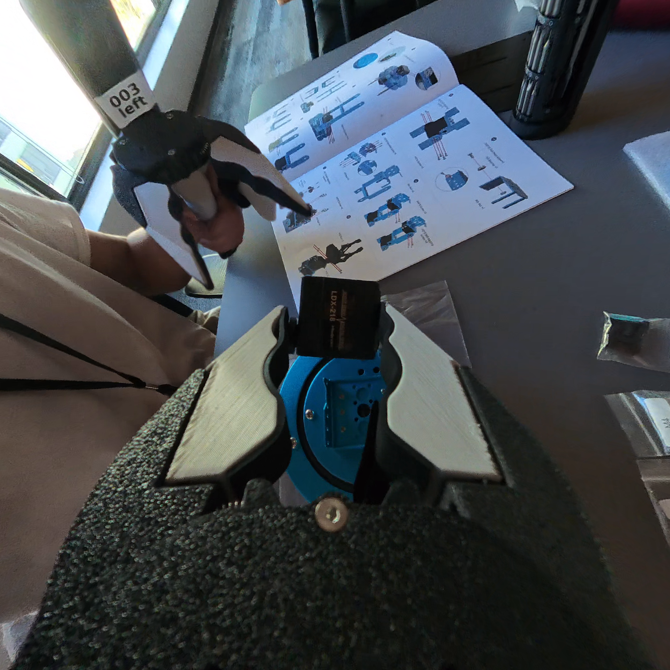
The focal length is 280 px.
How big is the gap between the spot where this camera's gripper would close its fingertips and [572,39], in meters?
0.29

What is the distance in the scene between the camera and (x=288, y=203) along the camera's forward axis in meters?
0.21

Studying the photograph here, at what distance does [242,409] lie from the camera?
77 millimetres

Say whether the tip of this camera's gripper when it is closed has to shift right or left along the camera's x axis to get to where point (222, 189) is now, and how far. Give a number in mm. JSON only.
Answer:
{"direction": "left", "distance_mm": 102}

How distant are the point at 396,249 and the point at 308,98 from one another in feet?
1.12

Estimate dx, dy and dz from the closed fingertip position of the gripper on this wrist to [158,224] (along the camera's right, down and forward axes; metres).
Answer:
(-0.125, -0.064, 0.048)

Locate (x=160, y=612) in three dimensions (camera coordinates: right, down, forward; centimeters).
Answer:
(-2.5, 4.0, 4.1)

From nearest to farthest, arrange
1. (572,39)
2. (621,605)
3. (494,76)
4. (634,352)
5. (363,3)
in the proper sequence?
(621,605)
(634,352)
(572,39)
(494,76)
(363,3)

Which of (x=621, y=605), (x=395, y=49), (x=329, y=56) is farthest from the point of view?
(x=329, y=56)

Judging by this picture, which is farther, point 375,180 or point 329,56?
point 329,56

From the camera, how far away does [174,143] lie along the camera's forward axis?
0.22m

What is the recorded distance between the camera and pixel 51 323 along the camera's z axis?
283mm

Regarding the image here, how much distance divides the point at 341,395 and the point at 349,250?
0.19 m

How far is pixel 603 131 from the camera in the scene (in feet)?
0.88

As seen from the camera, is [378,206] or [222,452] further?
[378,206]

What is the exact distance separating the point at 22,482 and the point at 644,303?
52.1 cm

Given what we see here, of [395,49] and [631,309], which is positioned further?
[395,49]

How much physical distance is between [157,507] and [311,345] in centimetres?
9.4

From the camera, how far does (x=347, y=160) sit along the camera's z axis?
14.39 inches

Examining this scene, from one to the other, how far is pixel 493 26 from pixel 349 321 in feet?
1.66

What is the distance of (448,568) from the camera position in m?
0.04

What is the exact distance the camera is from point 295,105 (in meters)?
0.45

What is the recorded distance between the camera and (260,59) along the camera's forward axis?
2.28m

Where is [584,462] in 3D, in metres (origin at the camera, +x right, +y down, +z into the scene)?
(0.164, 0.084, 0.185)

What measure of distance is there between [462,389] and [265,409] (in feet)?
0.19

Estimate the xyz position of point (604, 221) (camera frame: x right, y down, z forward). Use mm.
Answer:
(228, -96, 237)

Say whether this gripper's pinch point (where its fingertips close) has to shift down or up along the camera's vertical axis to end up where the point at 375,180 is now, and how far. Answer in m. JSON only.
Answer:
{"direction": "up", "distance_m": 0.171}
